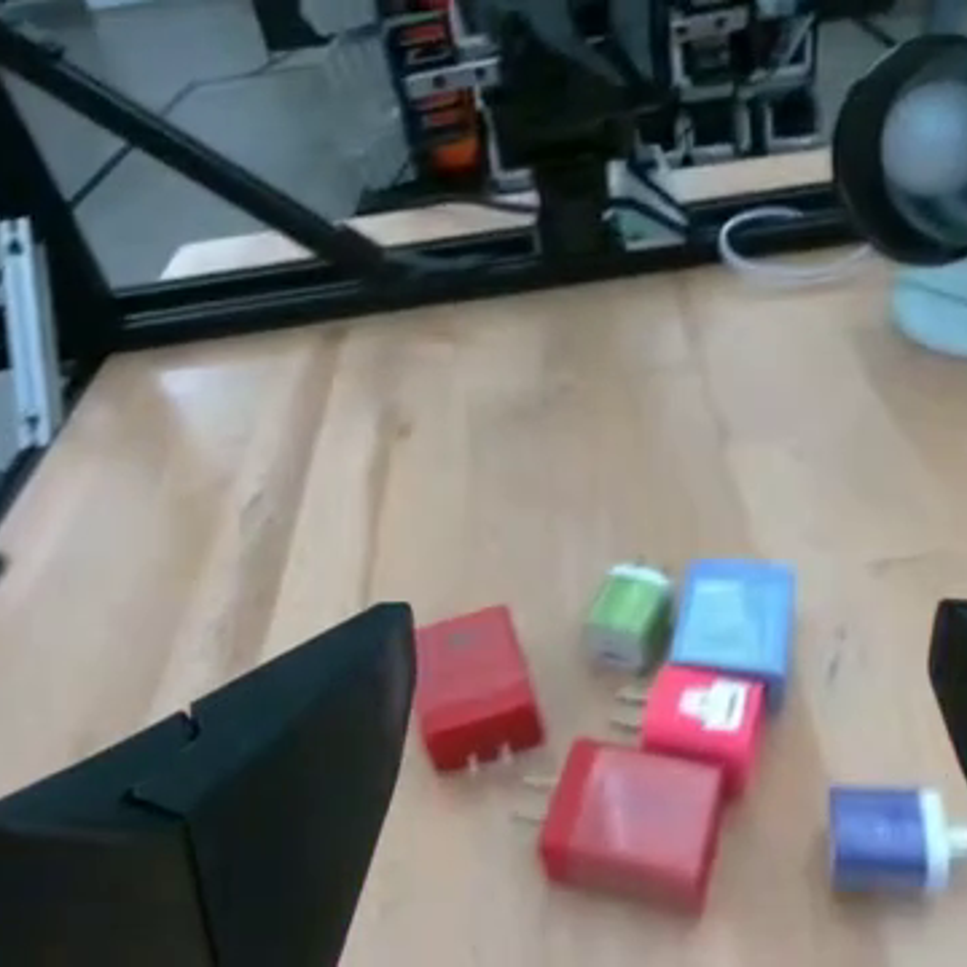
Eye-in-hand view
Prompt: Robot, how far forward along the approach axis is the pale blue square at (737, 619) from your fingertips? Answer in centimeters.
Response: About 20.5 cm, forward only.

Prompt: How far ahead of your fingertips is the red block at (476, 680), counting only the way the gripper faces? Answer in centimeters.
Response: Around 19.1 cm to go.

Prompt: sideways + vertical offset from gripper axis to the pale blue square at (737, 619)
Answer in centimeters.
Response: Go 4.8 cm to the right and 11.4 cm down.

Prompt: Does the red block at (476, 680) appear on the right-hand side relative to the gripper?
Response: no

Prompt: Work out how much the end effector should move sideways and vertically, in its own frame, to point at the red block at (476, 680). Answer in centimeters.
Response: To line the gripper up with the red block at (476, 680) in its own frame, it should move 5.4 cm to the left and 13.3 cm down.

